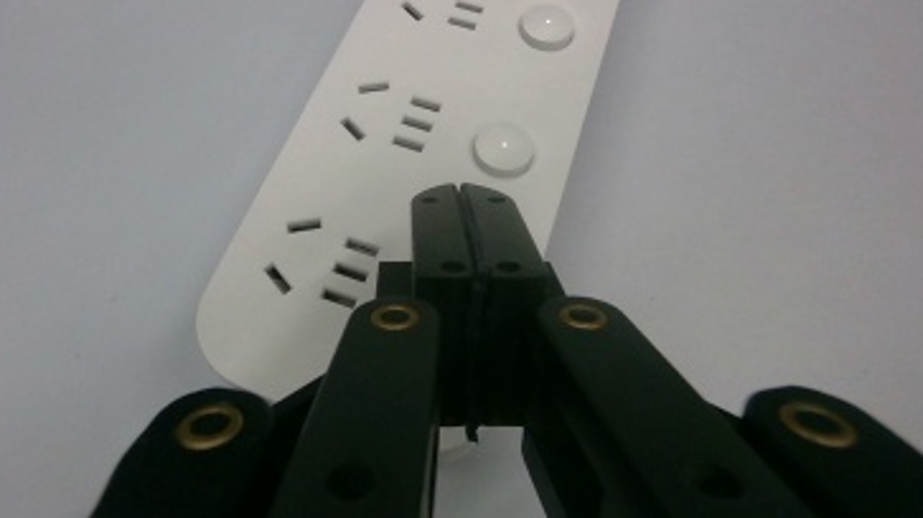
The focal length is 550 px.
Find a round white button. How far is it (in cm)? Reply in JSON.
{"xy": [547, 29], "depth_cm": 15.3}
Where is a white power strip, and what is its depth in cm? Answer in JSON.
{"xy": [451, 97], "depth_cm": 14.6}
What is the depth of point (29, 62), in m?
0.189
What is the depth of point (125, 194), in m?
0.167
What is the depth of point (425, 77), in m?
0.149
